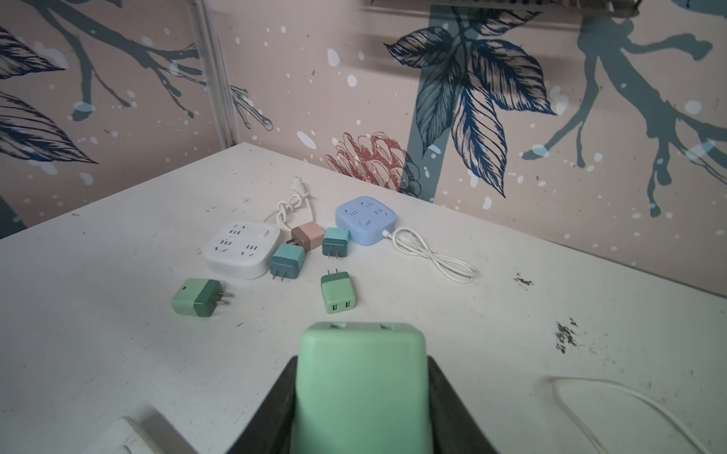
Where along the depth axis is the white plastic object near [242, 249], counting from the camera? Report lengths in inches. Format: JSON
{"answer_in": 15.2}

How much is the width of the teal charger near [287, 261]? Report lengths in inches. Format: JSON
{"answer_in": 1.8}

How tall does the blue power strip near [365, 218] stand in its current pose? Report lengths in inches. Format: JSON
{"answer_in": 1.3}

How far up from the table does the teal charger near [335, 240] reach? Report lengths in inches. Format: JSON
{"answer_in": 1.1}

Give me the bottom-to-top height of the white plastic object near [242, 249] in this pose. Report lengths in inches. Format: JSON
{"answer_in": 1.3}

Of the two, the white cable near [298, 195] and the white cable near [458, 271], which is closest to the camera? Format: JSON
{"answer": "white cable near [458, 271]"}

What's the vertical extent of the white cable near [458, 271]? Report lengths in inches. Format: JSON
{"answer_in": 0.6}

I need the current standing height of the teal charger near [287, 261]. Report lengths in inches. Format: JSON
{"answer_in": 1.1}

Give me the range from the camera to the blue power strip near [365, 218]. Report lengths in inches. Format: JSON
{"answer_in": 18.4}

